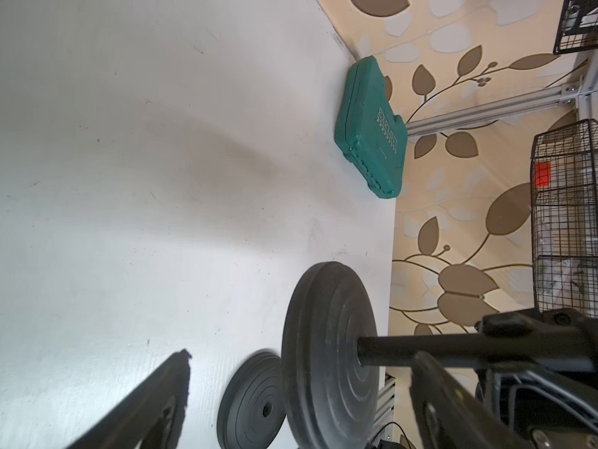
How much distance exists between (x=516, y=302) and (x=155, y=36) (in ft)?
2.731

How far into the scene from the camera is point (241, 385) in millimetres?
298

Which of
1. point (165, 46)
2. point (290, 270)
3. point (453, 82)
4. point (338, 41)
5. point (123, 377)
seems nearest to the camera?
point (123, 377)

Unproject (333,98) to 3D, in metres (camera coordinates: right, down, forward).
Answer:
(0.066, -0.228, 0.483)

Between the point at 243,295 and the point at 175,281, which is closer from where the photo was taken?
the point at 175,281

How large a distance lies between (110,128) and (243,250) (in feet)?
0.574

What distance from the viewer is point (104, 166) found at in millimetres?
210

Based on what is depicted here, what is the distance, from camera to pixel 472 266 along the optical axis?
66.9 cm

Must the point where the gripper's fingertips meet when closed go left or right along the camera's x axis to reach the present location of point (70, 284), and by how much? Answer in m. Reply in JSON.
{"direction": "left", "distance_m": 0.177}

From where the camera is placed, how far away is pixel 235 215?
0.310m

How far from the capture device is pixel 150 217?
0.237 m

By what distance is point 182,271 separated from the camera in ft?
0.851

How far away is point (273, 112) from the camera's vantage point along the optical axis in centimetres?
36.0

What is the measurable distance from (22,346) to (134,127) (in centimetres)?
17.5

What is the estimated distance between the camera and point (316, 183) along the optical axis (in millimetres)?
438

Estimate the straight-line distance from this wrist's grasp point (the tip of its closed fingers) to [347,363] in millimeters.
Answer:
67

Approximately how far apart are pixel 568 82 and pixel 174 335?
92.6 centimetres

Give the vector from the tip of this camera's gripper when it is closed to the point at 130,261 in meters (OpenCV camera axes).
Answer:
(-0.151, -0.020, 0.128)

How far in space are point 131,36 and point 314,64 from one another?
11.72 inches

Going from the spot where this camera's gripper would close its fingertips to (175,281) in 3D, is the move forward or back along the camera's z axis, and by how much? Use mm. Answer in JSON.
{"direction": "forward", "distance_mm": 158}

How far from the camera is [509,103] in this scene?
2.145 ft

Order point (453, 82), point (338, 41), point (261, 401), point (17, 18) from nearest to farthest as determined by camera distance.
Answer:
point (17, 18)
point (261, 401)
point (338, 41)
point (453, 82)

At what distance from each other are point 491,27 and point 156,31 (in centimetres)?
59.4

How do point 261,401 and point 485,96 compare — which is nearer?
point 261,401

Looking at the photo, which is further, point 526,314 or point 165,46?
point 165,46

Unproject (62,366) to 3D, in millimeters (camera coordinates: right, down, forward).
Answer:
(-179, 100, 190)

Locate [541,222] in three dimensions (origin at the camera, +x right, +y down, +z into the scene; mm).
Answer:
(526, -5, 536)
